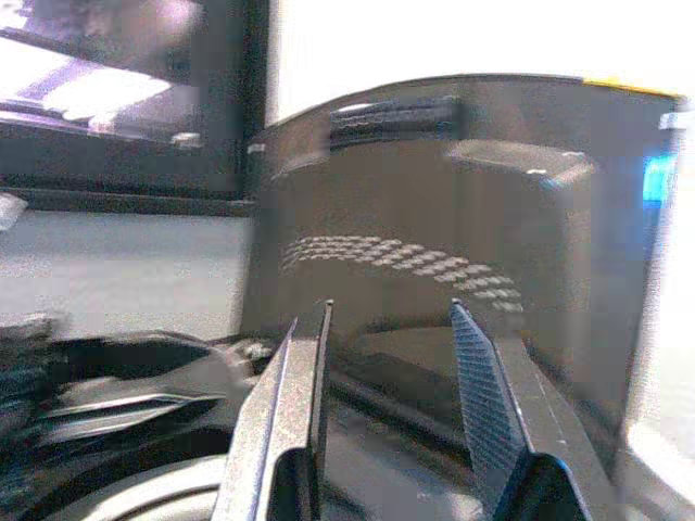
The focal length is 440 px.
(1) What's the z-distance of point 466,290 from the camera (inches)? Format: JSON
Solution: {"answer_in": 14}
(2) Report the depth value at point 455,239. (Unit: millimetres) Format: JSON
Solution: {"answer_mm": 361}
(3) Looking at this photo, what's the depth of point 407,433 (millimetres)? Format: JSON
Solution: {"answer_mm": 377}
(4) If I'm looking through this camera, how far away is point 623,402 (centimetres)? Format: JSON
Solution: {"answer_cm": 26}
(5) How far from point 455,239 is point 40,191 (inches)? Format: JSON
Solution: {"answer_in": 24}
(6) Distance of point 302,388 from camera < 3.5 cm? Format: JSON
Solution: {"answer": false}
